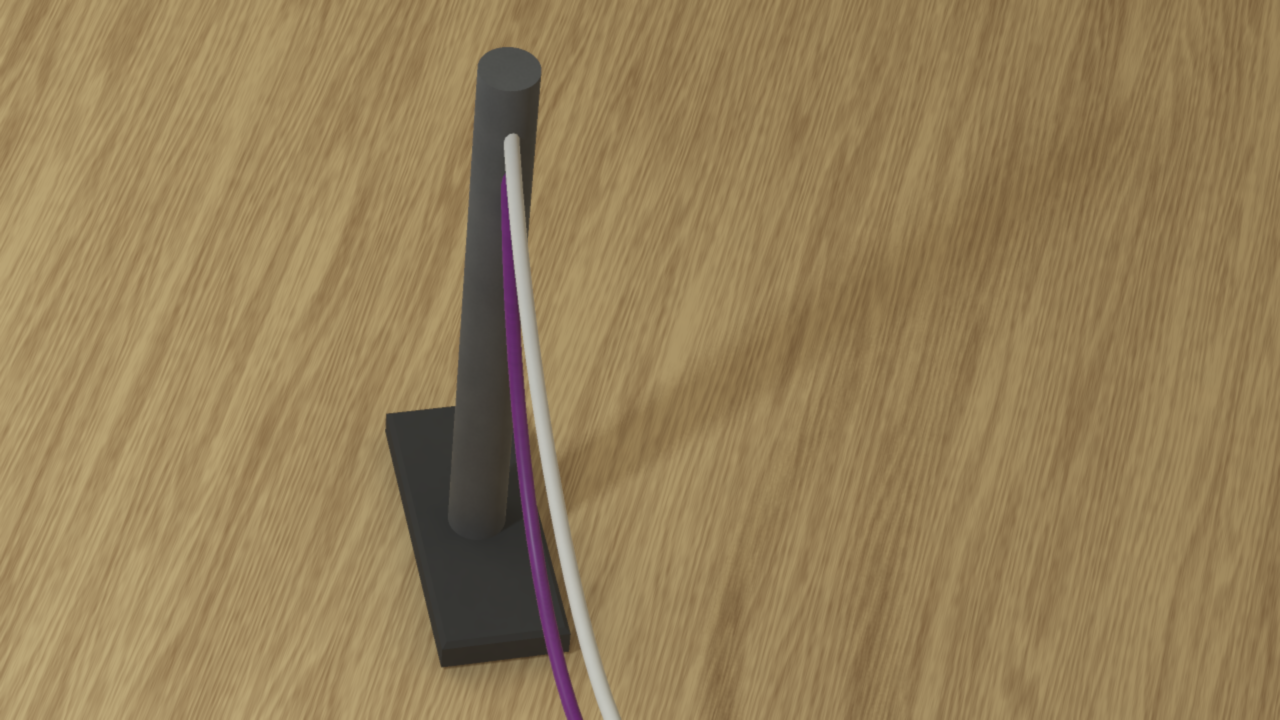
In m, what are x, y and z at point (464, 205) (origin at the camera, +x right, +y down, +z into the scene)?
(-0.075, -0.066, 1.798)

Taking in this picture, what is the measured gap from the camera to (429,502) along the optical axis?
1.664m

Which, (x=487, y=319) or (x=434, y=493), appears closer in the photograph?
(x=487, y=319)

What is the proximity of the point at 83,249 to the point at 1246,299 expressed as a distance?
49.1 cm

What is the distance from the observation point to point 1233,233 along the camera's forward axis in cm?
182.2

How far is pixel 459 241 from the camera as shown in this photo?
1784 millimetres

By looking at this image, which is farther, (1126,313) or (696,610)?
(1126,313)

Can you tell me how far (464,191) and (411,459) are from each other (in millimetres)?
168

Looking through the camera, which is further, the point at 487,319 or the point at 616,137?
the point at 616,137

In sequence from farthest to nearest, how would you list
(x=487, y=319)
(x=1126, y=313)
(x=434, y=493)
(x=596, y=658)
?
1. (x=1126, y=313)
2. (x=434, y=493)
3. (x=487, y=319)
4. (x=596, y=658)

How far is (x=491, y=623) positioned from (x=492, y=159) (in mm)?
212

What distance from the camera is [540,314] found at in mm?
1759

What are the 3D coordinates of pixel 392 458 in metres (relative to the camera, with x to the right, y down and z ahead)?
(-0.099, 0.039, 1.693)

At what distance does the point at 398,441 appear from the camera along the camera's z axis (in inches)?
66.33

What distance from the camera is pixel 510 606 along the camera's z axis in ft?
5.353

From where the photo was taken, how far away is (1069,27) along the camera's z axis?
1904mm

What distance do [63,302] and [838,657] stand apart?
35.8 cm

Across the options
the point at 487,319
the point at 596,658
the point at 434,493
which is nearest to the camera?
the point at 596,658

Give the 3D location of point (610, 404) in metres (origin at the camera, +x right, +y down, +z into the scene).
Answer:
(-0.012, 0.018, 1.727)

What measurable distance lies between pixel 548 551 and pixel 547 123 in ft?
0.835

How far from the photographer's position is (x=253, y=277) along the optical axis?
176.0 centimetres

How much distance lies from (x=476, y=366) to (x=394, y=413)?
12.1 cm

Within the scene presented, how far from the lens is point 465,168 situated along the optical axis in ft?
5.950
